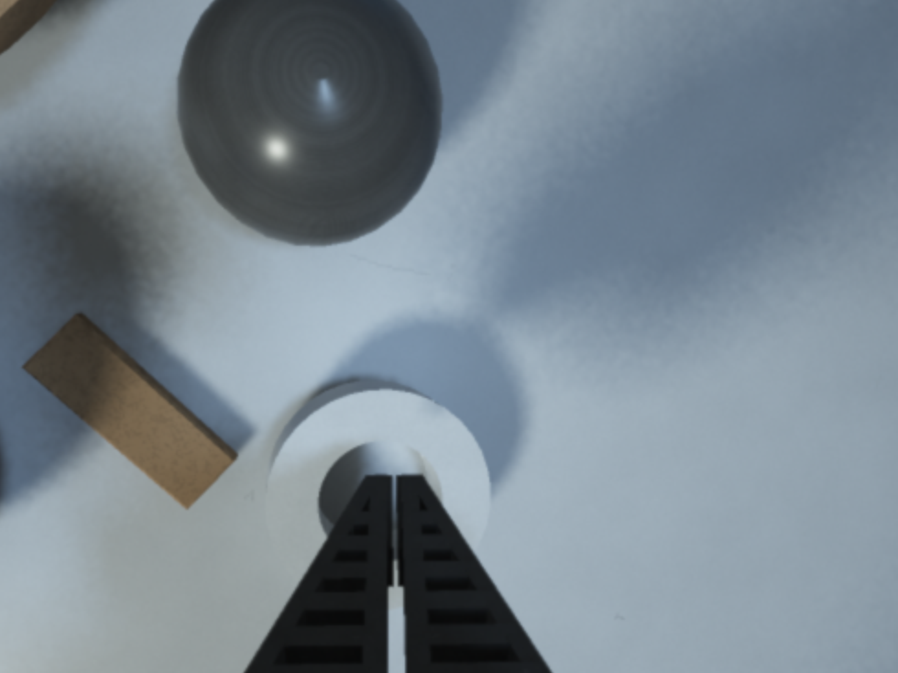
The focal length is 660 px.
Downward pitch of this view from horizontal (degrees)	75°
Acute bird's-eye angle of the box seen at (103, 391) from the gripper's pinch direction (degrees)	46°
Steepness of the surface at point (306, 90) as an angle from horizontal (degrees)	10°
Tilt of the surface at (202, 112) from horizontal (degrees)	52°
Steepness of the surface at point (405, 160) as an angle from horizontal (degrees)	50°
